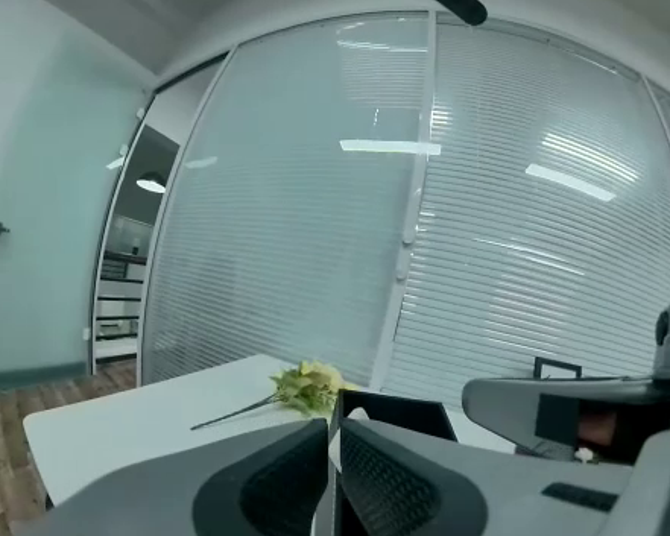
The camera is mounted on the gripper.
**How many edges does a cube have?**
Twelve edges.

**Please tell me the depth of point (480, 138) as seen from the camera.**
0.607 metres.

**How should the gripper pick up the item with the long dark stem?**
Grip it gently by the stem so the petals and leaves don't get crushed.

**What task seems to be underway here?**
The gripper seems to be handling artificial or real flowers around a dark container on a table.

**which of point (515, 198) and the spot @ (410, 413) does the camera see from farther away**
Point (515, 198).

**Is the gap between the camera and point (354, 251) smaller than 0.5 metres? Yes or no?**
No.

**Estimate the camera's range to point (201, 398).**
0.357 metres.

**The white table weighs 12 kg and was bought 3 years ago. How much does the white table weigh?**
The white table weighs 12 kg.

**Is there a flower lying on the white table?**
Yes, there is.

